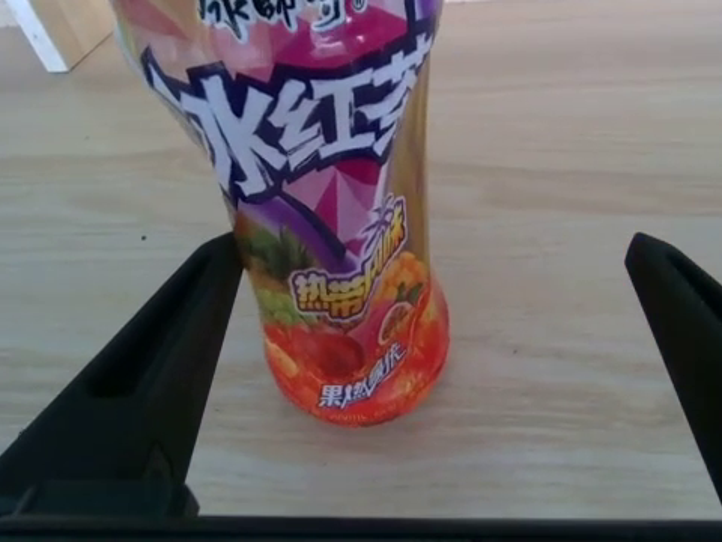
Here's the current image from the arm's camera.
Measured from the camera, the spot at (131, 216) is 27.9 cm away.
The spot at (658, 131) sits 26.9 cm from the camera.
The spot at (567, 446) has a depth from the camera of 16.1 cm.
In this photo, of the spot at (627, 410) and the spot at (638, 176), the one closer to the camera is the spot at (627, 410).
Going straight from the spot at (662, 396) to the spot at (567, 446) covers 4.1 cm.
